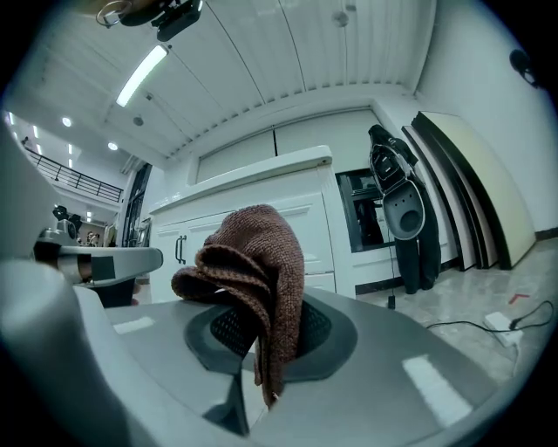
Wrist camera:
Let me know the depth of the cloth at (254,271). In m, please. 0.07 m.
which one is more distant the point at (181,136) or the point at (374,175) the point at (181,136)
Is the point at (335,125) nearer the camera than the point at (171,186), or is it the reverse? The point at (335,125) is nearer the lens.
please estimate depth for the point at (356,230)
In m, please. Estimated at 1.42 m.
